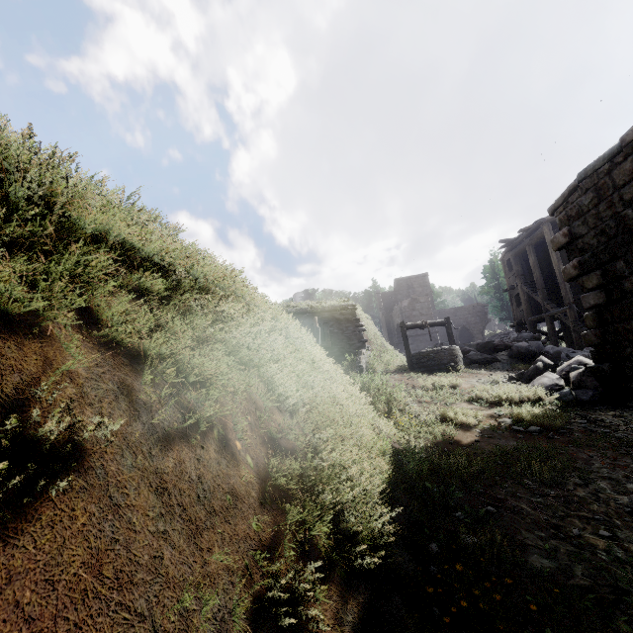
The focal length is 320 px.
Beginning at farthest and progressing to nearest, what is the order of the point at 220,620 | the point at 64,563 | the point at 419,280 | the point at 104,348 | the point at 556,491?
the point at 419,280, the point at 556,491, the point at 104,348, the point at 220,620, the point at 64,563

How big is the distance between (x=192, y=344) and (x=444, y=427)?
508 centimetres

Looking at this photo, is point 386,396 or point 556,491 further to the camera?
point 386,396

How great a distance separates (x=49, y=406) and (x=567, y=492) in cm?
487

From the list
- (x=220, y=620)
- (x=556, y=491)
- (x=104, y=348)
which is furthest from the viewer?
(x=556, y=491)

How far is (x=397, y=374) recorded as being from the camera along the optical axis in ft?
36.1

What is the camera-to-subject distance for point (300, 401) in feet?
9.36

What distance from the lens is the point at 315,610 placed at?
1571 mm

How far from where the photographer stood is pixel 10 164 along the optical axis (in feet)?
5.02

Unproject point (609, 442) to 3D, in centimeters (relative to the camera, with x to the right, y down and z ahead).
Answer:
(448, 193, 484)

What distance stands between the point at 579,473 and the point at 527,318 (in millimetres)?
21949

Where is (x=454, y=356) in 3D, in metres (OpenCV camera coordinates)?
(4.98, 1.45, 11.43)

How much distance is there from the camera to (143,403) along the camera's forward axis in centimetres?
160

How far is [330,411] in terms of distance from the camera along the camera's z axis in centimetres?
336

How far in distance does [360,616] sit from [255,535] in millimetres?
783

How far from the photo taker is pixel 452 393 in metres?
8.09

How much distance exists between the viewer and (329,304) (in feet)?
48.3

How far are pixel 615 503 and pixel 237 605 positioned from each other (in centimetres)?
408

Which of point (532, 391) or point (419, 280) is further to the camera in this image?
point (419, 280)

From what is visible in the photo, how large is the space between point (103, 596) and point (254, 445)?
95 centimetres

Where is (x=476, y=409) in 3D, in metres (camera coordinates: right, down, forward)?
(3.34, 1.95, 6.61)

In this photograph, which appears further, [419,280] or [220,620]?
[419,280]

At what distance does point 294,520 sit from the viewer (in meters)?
1.85
